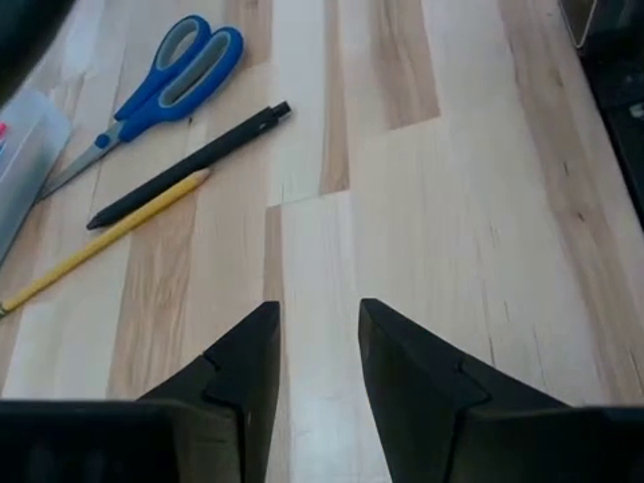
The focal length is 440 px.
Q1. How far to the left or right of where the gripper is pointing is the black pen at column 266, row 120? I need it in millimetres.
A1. Left 19 millimetres.

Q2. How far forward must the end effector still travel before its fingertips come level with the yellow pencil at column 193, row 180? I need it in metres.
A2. 0.144 metres.

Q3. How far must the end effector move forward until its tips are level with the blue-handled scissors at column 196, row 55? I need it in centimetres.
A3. 20.8 centimetres.

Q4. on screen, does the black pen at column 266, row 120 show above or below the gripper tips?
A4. Above.

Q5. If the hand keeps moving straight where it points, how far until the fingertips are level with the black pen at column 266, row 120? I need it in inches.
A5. 5.8 inches.

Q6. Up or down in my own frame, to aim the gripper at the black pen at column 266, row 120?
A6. Up.

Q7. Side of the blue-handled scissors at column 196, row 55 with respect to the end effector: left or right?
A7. Left.

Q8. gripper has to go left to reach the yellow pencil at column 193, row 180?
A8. Yes.

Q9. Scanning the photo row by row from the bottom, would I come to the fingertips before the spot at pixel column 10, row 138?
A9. Yes.

